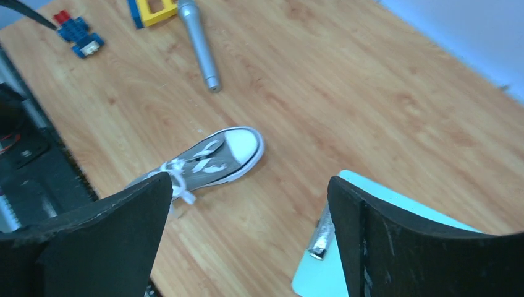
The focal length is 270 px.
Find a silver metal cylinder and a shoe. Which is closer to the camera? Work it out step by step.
Silver metal cylinder: pixel (188, 12), depth ≈ 55.5 cm
Shoe: pixel (224, 156), depth ≈ 43.6 cm
Compare the depths: 43.6 < 55.5
Closer to the camera: shoe
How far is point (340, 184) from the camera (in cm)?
12.5
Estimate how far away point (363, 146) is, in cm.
48.3
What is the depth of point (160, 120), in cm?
51.7
